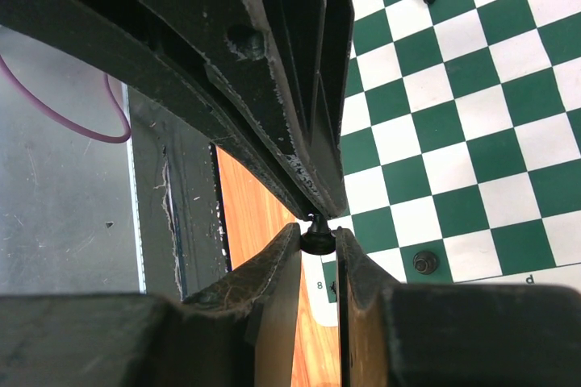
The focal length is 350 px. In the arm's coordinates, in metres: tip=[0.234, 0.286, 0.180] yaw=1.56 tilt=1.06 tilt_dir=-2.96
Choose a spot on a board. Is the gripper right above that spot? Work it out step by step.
Board: at (510, 109)
Going straight down, the gripper lands at: (391, 237)
Gap right in the image ≈ 0.101 m
Gap up in the image ≈ 0.100 m
Image right, in the arm's axes = (cos(yaw), sin(yaw)) = (cos(1.56), sin(1.56)) = (0.011, 1.000)
Image up, in the arm's axes = (-sin(yaw), cos(yaw)) = (-1.000, 0.011)
Move = gap right * image right + gap up * image up = 0.101 * (0.011, 1.000) + 0.100 * (-1.000, 0.011) = (-0.099, 0.102) m
Target = tip + move = (0.234, 0.286) + (-0.099, 0.102) = (0.135, 0.388) m
Distance to move = sqrt((-0.099)^2 + 0.102^2) = 0.142 m
Lined up (within 0.02 m)? 0.142 >= 0.02, so no
